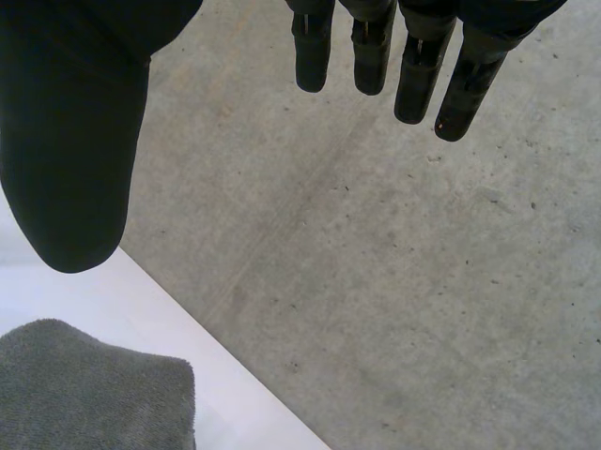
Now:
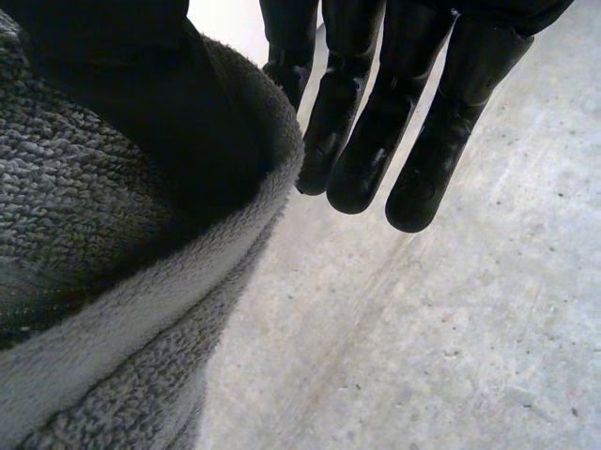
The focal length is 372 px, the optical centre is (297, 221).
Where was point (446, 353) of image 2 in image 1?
[430, 159]
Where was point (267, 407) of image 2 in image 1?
[265, 206]
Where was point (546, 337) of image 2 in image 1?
[525, 143]
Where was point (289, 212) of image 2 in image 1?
[286, 19]
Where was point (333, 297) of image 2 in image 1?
[328, 108]
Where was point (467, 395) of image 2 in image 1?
[443, 193]
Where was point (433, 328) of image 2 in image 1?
[421, 136]
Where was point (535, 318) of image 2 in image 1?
[520, 125]
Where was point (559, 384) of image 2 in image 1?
[526, 184]
